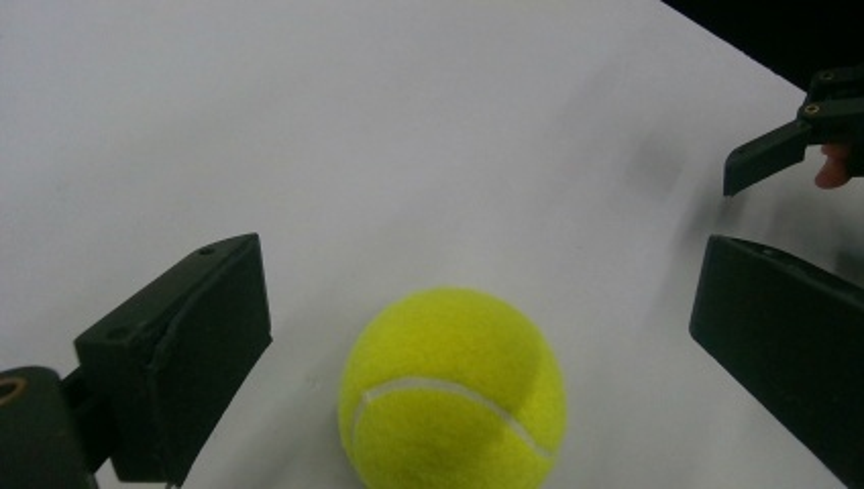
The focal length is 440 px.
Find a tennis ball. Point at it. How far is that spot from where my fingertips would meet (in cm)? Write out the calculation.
Where the fingertips would meet: pixel (469, 274), depth ≈ 11.4 cm
Tennis ball: pixel (455, 410), depth ≈ 10.3 cm
Ahead = object depth − fingertip depth = 10.3 − 11.4 = -1.1 cm
Right of the fingertips ≈ -0.4 cm
Down from the fingertips ≈ 3.1 cm
Straight-line distance = √(ahead² + right² + down²) = √((-1.1)² + (-0.4)² + 3.1²) = 3.3 cm
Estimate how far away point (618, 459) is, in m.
0.17
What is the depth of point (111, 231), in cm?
16.2
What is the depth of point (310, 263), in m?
0.18
